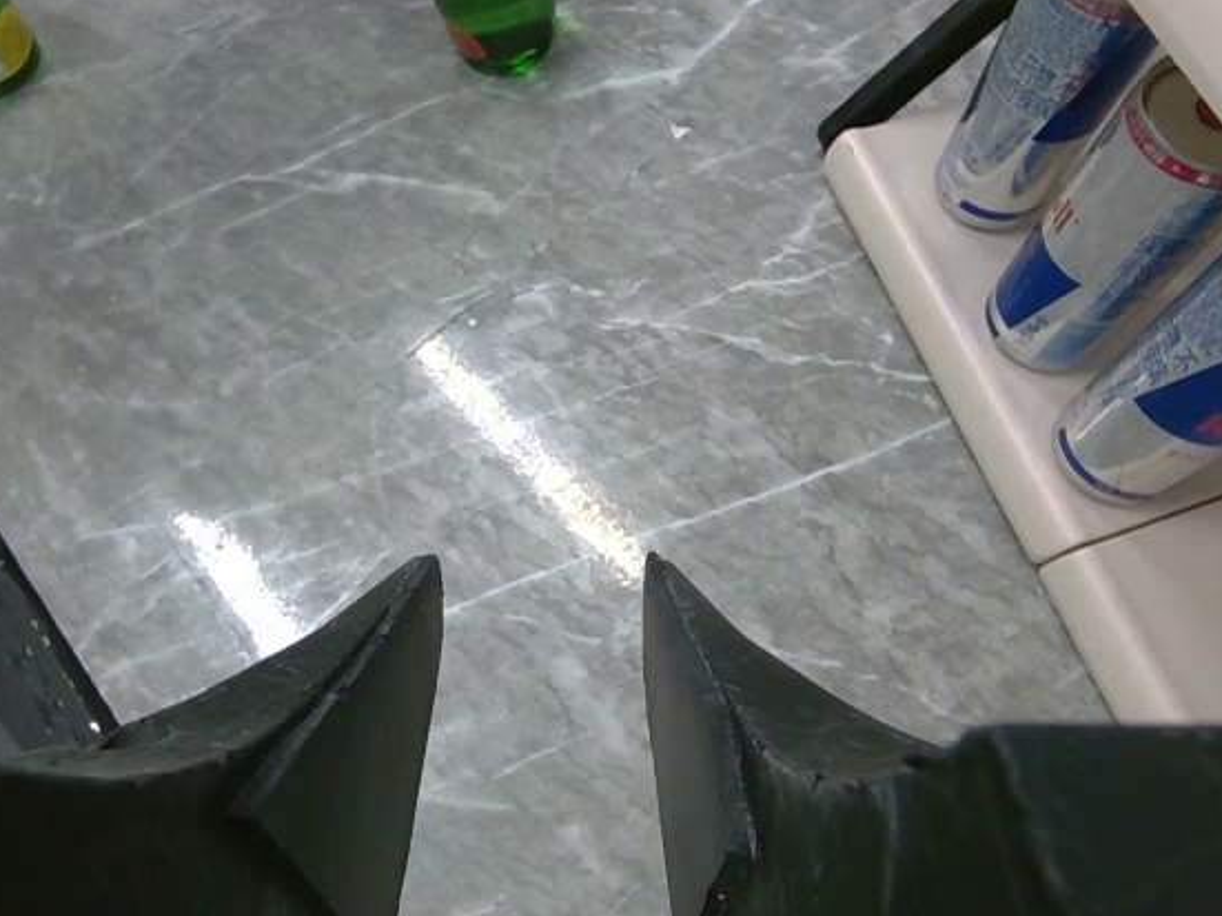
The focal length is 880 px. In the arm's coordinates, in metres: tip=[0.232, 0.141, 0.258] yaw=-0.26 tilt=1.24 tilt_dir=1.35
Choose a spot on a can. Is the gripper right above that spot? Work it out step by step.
Can: pixel (1165, 176)
Spot straight below the gripper: (625, 712)
Error right in the picture ≈ 0.186 m
Error up in the picture ≈ 0.151 m
Picture right, in the arm's axes = (cos(yaw), sin(yaw)) = (cos(-0.26), sin(-0.26)) = (0.966, -0.257)
Picture up, in the arm's axes = (-sin(yaw), cos(yaw)) = (0.257, 0.966)
Move = error right · picture right + error up · picture up = 0.186 · (0.966, -0.257) + 0.151 · (0.257, 0.966) = (0.218, 0.098) m
Target = tip + move = (0.232, 0.141) + (0.218, 0.098) = (0.450, 0.239) m
Length of the move = √(0.218² + 0.098²) = 0.239 m
Lined up (within 0.02 m)? 0.239 ≥ 0.02, so no
